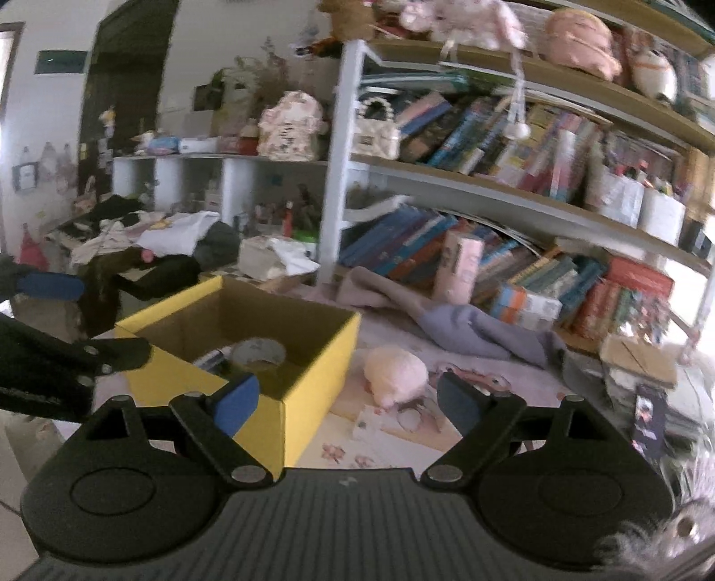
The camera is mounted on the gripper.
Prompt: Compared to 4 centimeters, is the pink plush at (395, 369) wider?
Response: Yes.

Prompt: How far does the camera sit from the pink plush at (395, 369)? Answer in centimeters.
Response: That's 44.0 centimeters.

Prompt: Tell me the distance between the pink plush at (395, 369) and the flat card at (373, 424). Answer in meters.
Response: They're about 0.080 meters apart.

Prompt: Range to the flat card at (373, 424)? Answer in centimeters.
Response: About 40.6 centimeters.

